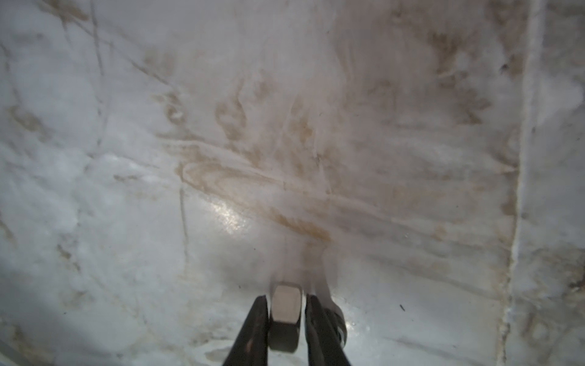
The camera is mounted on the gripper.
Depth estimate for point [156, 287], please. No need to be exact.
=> It's 109 millimeters away.
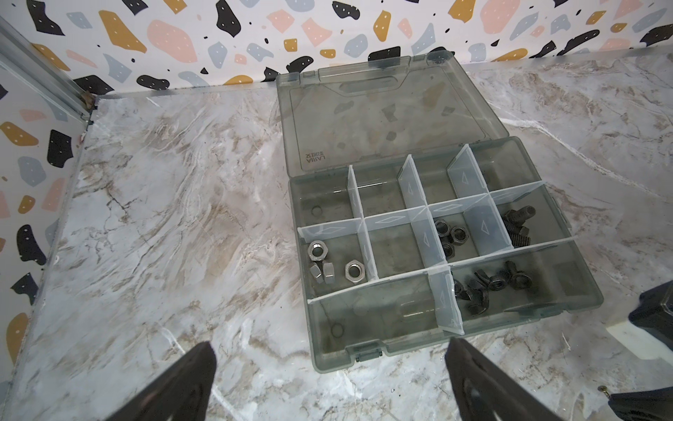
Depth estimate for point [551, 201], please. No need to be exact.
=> It's 268 millimeters away.
